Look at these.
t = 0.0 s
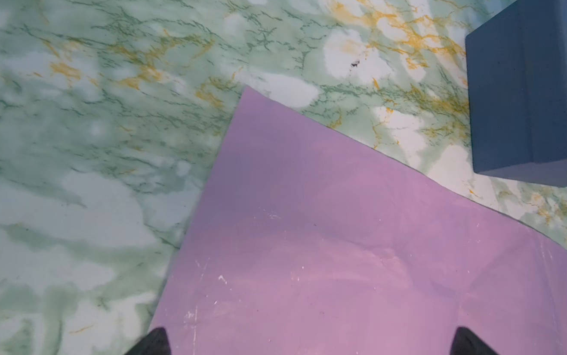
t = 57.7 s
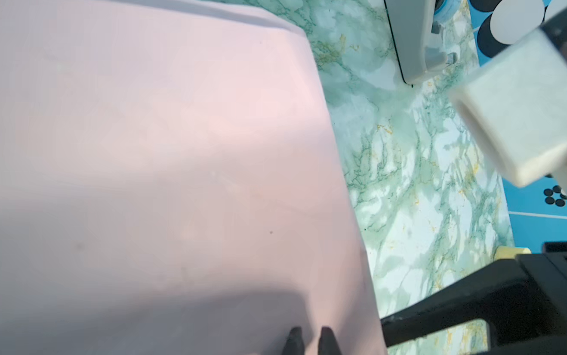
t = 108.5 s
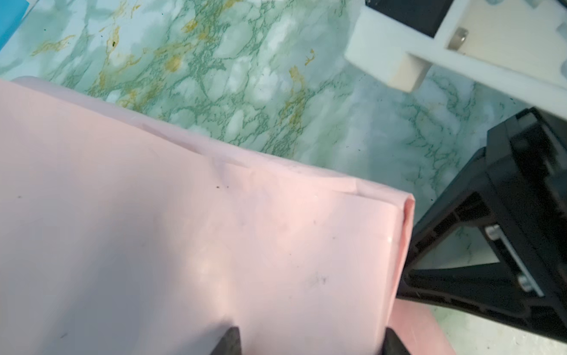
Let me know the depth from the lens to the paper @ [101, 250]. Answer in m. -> Somewhere near 0.11 metres.
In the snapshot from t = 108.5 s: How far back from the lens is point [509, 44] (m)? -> It's roughly 0.09 metres from the lens.
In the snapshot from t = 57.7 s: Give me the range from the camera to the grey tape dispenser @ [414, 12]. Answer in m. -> Estimated at 0.28 metres.
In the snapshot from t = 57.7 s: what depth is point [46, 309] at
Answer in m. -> Close to 0.06 metres.
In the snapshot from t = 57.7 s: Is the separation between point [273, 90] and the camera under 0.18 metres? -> Yes.
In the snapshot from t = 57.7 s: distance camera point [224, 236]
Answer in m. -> Estimated at 0.08 metres.
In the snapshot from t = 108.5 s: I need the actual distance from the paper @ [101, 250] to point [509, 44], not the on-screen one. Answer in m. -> Close to 0.16 metres.
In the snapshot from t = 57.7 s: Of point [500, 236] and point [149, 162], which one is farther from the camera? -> The more distant is point [500, 236].
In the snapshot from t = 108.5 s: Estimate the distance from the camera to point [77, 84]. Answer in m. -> About 0.26 metres from the camera.
